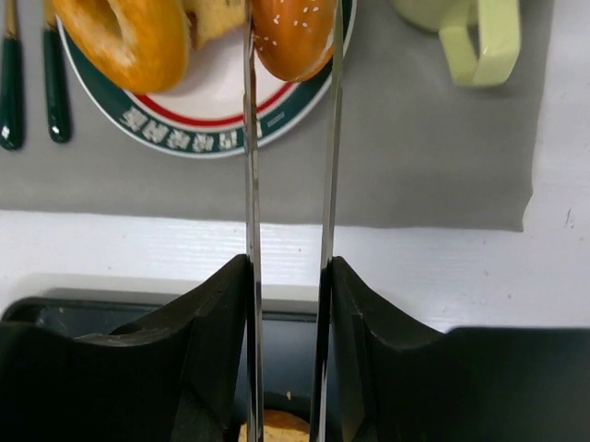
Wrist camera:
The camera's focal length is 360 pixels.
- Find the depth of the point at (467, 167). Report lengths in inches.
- Looks like 10 inches.
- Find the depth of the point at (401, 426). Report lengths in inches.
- Looks like 2 inches.
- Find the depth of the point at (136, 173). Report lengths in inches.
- Looks like 11 inches.
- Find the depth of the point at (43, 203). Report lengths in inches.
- Looks like 12 inches.
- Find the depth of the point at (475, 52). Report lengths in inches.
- Looks like 7 inches.
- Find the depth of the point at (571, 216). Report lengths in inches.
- Looks like 10 inches.
